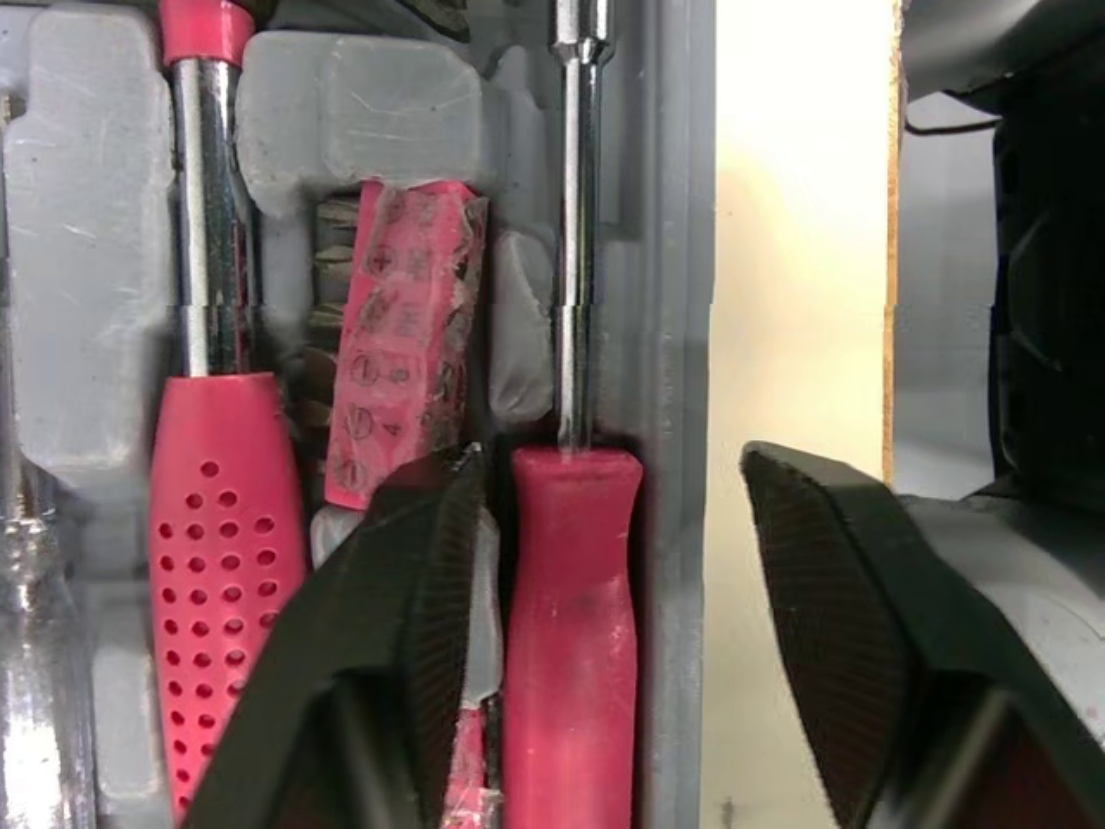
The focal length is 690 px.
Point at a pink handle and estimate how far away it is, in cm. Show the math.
Location: (570, 698)
Edges: (508, 637), (634, 641)
Size in pixels = √((634 − 508)² + (641 − 637)²) = 126 px
Physical size ≈ 2.0 cm
Depth = focal length × physical size ÷ size in pixels = 690 × 2.0 ÷ 126 = 11.0 cm
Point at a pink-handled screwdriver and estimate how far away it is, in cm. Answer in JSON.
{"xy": [228, 556], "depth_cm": 9.9}
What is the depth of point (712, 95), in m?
0.10
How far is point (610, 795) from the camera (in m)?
0.11
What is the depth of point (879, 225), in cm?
13.0
